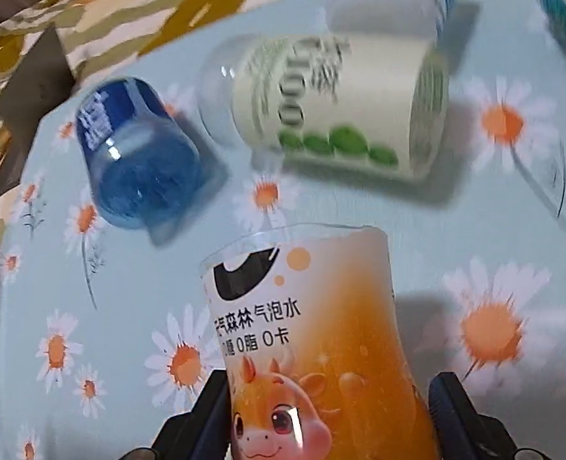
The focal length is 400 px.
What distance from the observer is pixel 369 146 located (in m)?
0.15

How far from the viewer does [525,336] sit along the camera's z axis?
13.8 centimetres

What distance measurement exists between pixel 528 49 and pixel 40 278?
389mm

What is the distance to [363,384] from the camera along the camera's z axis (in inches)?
3.31

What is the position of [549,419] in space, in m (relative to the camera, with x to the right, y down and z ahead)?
(0.107, 0.075, 0.121)

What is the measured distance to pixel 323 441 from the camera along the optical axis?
78 mm

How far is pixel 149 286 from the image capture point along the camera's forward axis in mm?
233

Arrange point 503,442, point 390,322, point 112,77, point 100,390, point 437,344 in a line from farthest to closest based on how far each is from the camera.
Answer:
point 112,77, point 100,390, point 437,344, point 390,322, point 503,442

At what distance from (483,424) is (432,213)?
0.12m

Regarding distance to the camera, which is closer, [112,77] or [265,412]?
[265,412]

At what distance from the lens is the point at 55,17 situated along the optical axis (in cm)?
97.1

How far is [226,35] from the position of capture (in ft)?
0.96

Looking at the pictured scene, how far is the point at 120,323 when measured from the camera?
0.770 ft

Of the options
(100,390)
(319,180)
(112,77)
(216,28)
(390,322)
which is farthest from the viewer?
(112,77)

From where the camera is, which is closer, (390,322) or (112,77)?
(390,322)

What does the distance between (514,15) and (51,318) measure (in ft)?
1.27

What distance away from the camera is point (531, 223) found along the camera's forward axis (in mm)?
152

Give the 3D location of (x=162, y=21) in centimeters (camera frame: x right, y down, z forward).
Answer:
(-26.3, -44.3, 73.9)

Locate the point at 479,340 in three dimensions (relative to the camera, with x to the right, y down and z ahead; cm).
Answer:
(8.1, 4.5, 14.6)

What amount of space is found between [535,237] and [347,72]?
4.17 inches

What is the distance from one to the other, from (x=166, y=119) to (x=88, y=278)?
13.0 centimetres

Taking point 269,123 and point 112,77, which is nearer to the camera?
point 269,123

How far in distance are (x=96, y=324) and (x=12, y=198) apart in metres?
0.71
